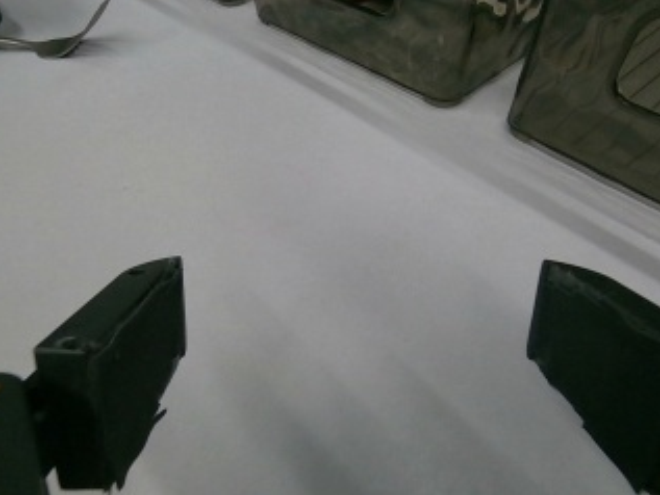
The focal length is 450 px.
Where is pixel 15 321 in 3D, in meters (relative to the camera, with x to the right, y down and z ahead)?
(-0.109, 0.026, 0.151)

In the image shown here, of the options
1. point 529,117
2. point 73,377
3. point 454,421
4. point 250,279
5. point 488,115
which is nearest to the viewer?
point 73,377

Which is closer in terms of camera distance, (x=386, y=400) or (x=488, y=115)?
(x=386, y=400)

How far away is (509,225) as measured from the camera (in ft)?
0.543

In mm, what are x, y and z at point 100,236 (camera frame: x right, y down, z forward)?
(-90, -5, 174)

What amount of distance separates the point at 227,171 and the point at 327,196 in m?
0.046

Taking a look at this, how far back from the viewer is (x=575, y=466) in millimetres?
115

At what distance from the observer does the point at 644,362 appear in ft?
0.227

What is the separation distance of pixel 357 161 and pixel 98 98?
14.9cm

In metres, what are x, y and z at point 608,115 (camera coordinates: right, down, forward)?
(0.097, -0.046, 0.160)

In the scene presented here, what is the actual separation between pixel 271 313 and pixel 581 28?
0.140m

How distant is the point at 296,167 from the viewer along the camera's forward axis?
19.2 cm

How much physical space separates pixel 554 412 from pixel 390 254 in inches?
2.70

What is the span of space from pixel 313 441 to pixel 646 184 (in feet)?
0.479

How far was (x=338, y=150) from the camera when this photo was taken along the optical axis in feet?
0.648

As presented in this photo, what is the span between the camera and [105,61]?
0.261 m

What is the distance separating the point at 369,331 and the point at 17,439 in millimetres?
104

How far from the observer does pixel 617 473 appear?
0.375 ft

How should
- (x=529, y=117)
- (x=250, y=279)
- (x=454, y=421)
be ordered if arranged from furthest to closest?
1. (x=529, y=117)
2. (x=250, y=279)
3. (x=454, y=421)

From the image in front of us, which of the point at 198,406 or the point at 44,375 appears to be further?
the point at 198,406

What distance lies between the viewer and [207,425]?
0.126m

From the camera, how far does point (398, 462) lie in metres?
0.118

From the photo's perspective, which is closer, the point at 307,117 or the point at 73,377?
the point at 73,377
